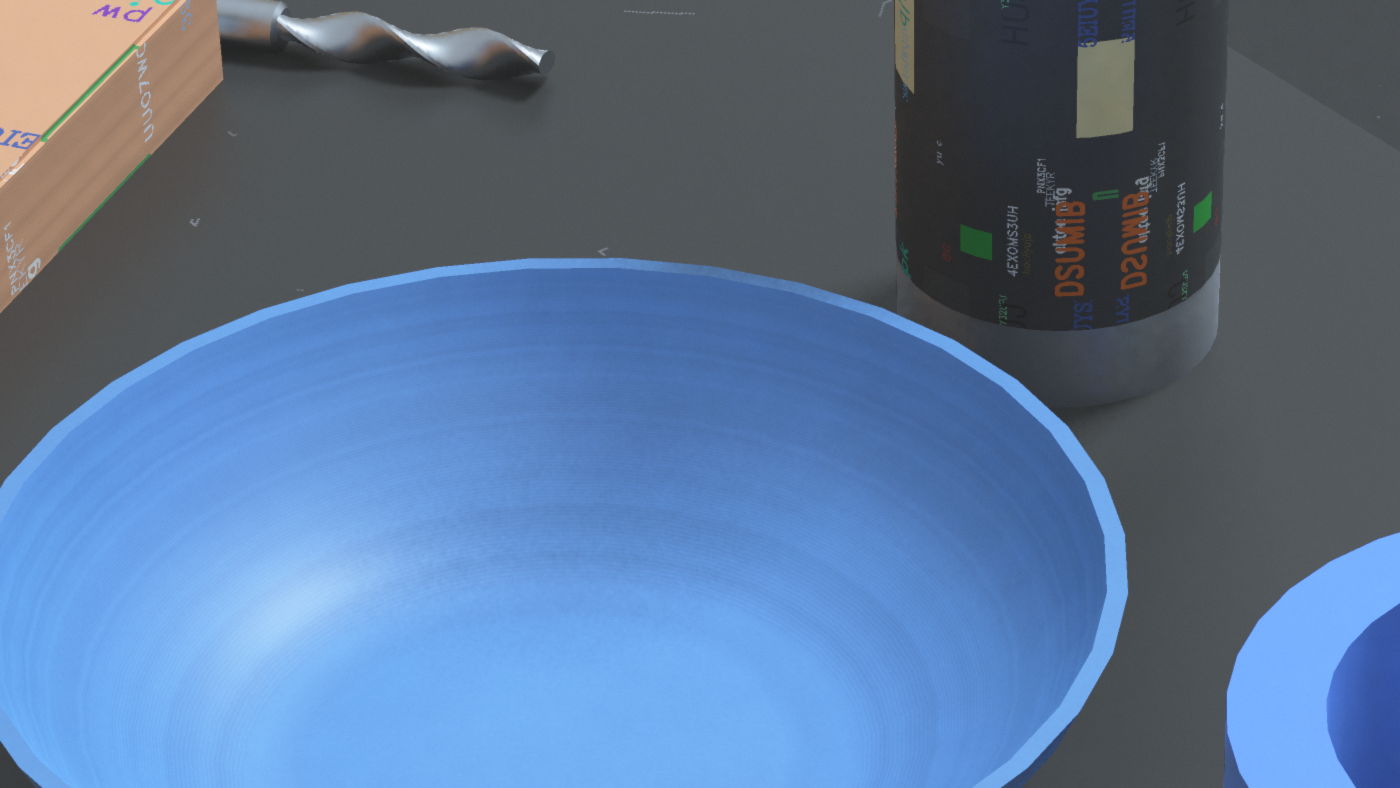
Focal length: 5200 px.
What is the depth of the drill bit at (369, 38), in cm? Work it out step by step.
Actual size: about 6.4 cm
Opposite edges: (218, 19), (553, 63)
Apparent size = sqrt((553 - 218)^2 + (63 - 19)^2) = 338 px
Distance from the camera = focal length * actual size / apparent size = 5200 * 6.4 / 338 = 98.5 cm
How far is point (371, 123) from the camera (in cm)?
94.5
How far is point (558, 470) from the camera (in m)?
0.824
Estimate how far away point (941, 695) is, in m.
0.776
